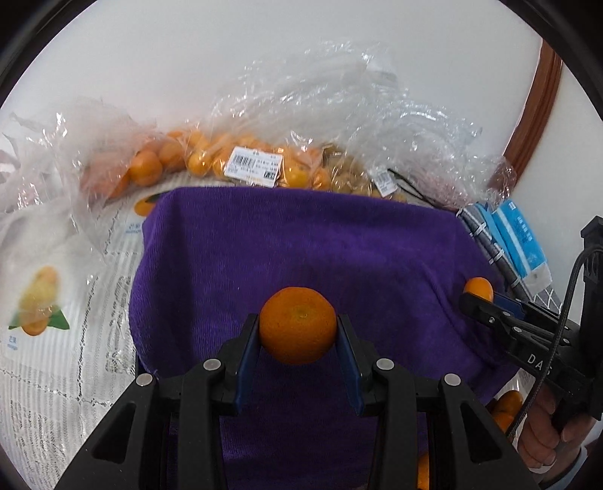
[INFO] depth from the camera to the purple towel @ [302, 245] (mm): 195
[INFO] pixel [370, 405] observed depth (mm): 63
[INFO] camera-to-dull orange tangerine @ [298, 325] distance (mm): 100
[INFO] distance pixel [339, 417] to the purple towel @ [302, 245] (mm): 135
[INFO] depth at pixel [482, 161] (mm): 390
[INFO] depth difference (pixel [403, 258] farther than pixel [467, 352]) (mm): 56
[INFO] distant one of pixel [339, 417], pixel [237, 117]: pixel [237, 117]
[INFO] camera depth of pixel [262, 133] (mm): 238
